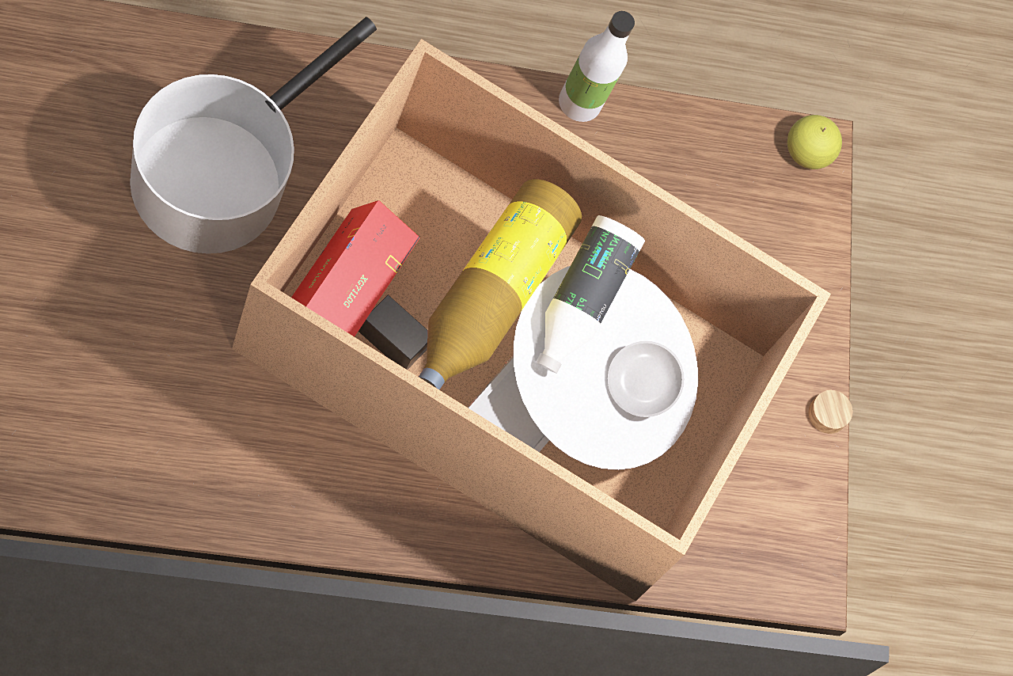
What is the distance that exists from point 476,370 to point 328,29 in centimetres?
111.9

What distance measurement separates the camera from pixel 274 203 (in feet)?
9.57

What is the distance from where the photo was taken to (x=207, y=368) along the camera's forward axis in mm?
2918

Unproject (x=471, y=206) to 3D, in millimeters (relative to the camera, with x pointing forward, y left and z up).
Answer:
(3070, 46, 173)

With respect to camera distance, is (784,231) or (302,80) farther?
(784,231)

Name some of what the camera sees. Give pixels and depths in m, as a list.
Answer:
- block (395, 332): 2.933 m

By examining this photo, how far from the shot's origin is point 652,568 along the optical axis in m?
2.81

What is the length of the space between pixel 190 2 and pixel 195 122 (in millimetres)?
909

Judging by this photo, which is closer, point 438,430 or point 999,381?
point 438,430

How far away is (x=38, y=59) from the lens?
3018 mm

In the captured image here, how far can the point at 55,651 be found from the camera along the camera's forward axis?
307.8 cm

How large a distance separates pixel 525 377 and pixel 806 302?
36.6 cm

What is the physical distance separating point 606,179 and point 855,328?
1131 millimetres

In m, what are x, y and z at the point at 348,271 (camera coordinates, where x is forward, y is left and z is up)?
(2.907, 0.197, 0.084)

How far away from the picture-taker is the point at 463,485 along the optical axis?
114.50 inches

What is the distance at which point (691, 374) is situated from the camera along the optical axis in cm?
297.8

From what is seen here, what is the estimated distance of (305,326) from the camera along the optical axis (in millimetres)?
2751

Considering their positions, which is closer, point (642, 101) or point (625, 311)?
point (625, 311)
